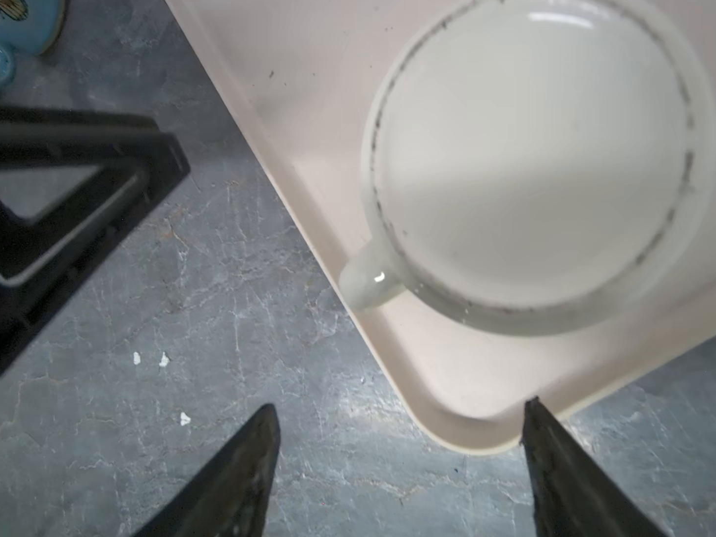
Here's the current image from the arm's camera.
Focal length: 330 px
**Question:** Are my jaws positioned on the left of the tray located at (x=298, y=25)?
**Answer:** Nope

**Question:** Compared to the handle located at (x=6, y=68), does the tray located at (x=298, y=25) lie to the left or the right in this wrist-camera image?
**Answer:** Right

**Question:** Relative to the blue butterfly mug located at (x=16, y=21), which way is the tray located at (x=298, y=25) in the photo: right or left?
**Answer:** Right

